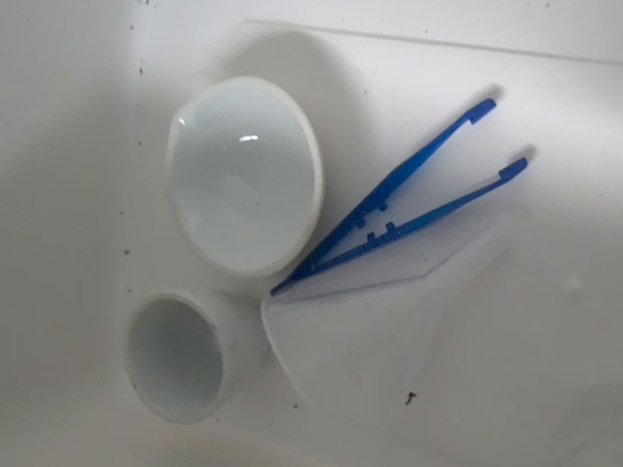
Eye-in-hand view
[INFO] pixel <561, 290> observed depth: 17 cm
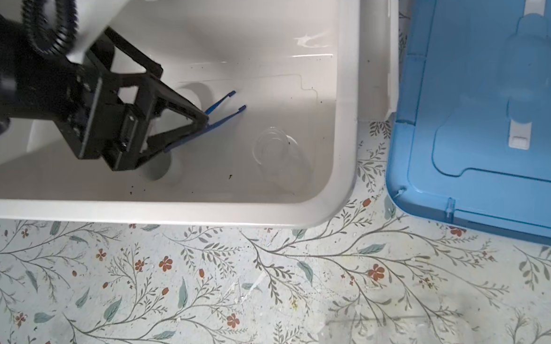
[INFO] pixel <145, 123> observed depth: 24 cm
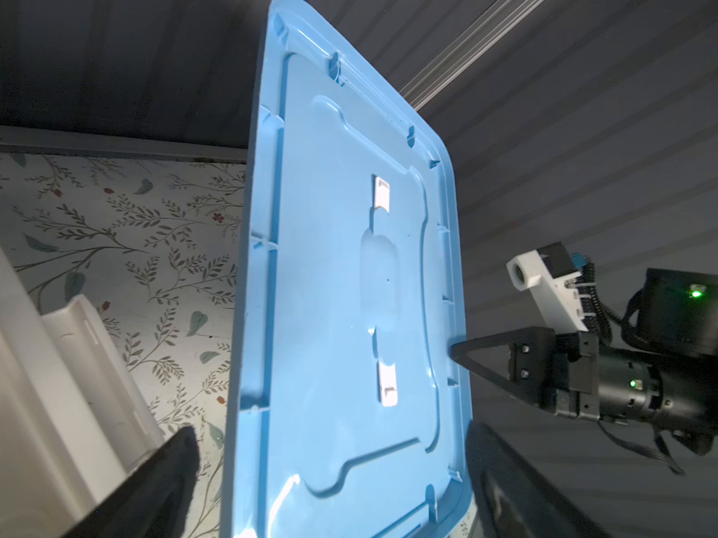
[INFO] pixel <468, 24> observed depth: 50 cm
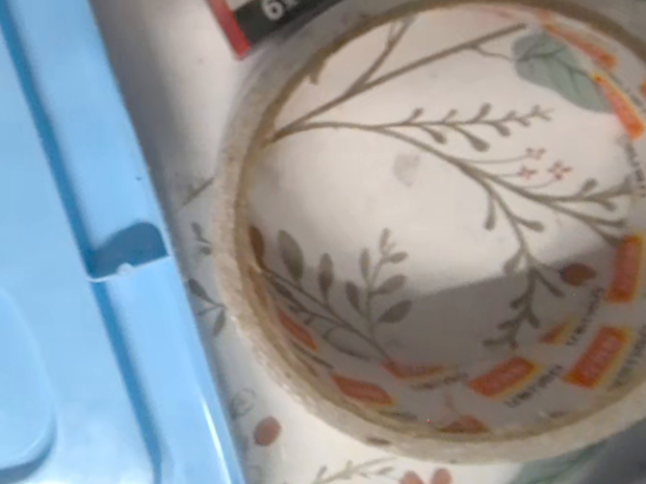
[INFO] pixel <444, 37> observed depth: 15 cm
